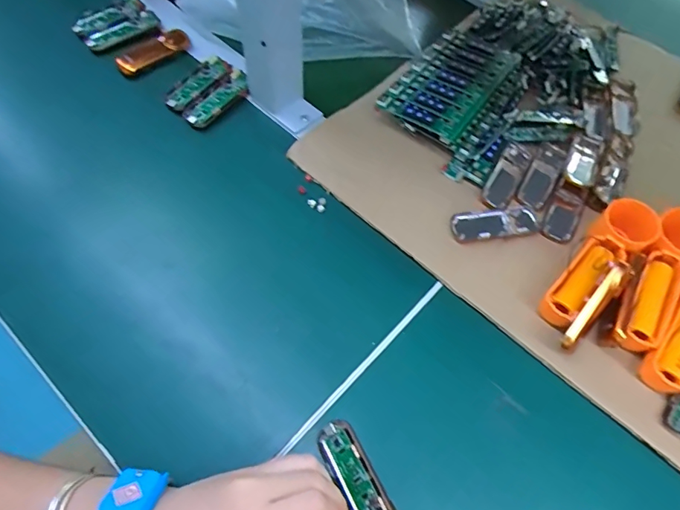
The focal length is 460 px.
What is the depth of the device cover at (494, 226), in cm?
41.8
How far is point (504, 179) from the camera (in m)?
0.440
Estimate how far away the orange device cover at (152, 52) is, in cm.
50.1
